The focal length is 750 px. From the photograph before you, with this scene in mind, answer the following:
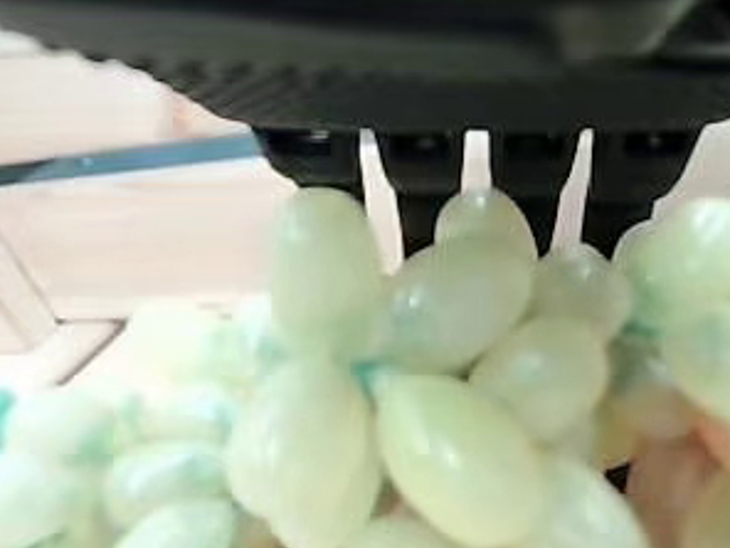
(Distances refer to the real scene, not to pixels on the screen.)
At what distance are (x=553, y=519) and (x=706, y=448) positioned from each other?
35mm

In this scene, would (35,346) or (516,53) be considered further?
(35,346)

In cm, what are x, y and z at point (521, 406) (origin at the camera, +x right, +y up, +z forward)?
(2.5, -2.1, 11.4)

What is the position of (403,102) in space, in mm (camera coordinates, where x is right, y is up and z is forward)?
(4, 17, 77)

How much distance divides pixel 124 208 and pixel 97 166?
0.018m

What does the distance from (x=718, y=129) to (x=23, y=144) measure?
255 millimetres

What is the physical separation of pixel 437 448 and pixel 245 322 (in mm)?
64

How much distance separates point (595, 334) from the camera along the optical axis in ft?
0.394

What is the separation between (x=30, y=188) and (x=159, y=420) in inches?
7.89

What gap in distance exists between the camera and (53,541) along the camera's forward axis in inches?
5.15

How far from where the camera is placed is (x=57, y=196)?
320mm

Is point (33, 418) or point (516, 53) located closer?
point (516, 53)

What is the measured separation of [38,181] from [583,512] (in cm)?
27.1

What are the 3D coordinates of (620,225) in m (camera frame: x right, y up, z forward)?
(0.046, 0.009, 0.130)

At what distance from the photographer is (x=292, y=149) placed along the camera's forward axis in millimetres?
122

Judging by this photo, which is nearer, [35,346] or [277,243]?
[277,243]

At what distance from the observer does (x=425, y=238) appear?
13.7cm

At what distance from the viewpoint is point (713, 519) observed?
12.4cm

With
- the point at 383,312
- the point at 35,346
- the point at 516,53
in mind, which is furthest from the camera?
the point at 35,346

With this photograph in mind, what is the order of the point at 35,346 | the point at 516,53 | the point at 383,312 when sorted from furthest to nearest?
1. the point at 35,346
2. the point at 383,312
3. the point at 516,53

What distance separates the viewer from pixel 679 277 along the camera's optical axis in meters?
0.126

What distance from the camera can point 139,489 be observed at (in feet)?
0.443

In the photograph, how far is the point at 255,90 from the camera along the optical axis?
0.076 m
